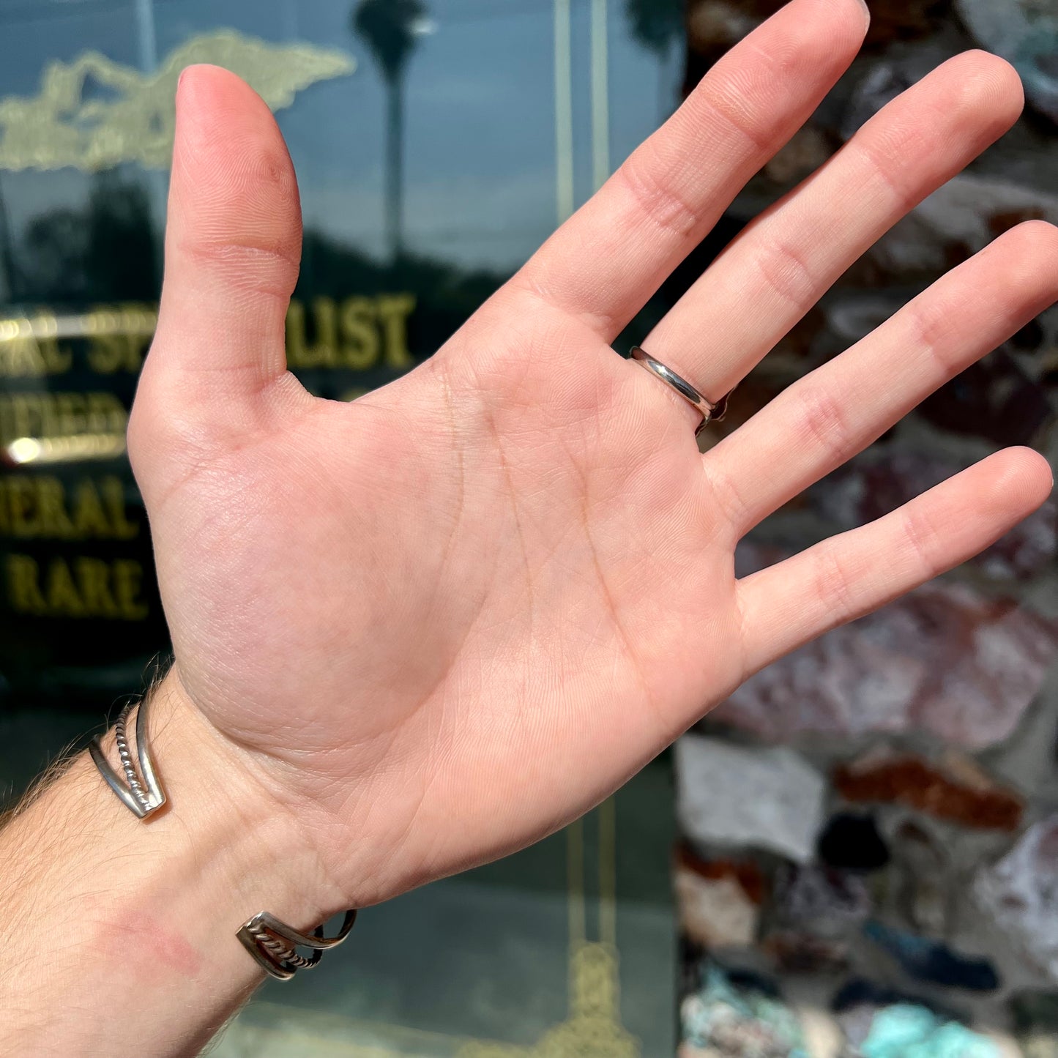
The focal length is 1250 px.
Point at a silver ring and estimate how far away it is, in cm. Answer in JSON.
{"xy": [682, 389], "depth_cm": 23.8}
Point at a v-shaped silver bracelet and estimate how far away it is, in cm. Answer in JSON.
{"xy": [151, 798], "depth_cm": 22.5}
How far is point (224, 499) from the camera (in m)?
0.215
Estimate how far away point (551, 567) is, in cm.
23.4
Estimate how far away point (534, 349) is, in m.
0.231
